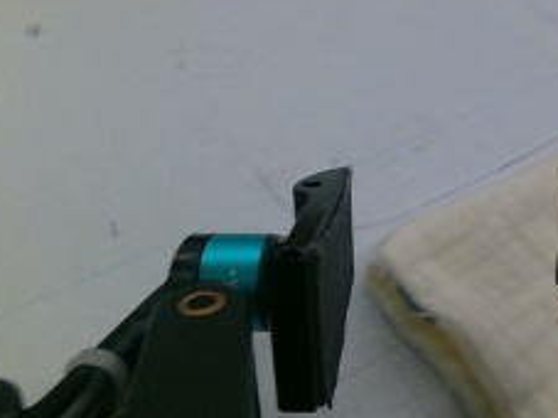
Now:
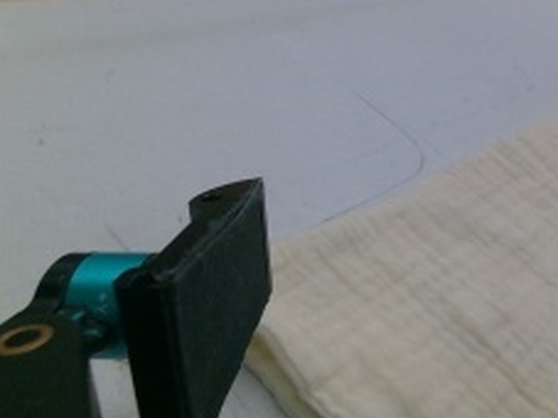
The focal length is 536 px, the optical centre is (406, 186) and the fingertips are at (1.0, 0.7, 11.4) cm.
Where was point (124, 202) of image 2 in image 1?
[270, 140]
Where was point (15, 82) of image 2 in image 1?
out of view
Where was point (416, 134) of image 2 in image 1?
out of view
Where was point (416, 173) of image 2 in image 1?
out of view
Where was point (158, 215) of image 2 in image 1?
[308, 156]
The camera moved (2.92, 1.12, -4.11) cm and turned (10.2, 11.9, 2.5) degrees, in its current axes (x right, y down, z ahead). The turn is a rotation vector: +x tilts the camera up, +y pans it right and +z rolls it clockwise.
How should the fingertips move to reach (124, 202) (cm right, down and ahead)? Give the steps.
Same point in image 1: (270, 140)
Lens distortion: small
With the camera's turn undone = (270, 140) rotated by (-10.2, -11.9, -2.5) degrees = (142, 245)
Parallax in y = 245 − 202 = 43 px
Pixels from centre = 245 − 186 = 59 px
Depth = (focal length × move down − pixels from centre × move ahead) ÷ parallax = (536 × 1.12 − 59 × (-4.11)) ÷ 43 = (600.32 − (-242.49)) ÷ 43 = 842.81 ÷ 43 = 19.6 cm
Right of the camera = (x − centre x) × depth ÷ focal length = (124 − 406) × 19.6 ÷ 536 = -10.3 cm
Down from the camera = (y − centre y) × depth ÷ focal length = (202 − 186) × 19.6 ÷ 536 = 0.6 cm
From the fingertips = (right, down, depth) − fingertips = (-10.3, 0.6, 19.6) − (1.0, 0.7, 11.4) = (-11.3, -0.1, 8.2) cm
If I closed now, would that point be between the fingertips? no
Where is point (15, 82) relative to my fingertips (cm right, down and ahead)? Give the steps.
Same point in image 1: out of view, so can't triangulate
Depth ≈ 24.2 cm
Right of the camera ≈ -17.8 cm
Down from the camera ≈ -4.8 cm
From the fingertips = (right, down, depth) − fingertips = (-17.8, -4.8, 24.2) − (1.0, 0.7, 11.4) = (-18.8, -5.5, 12.8) cm
If I closed now, would that point be between the fingertips? no
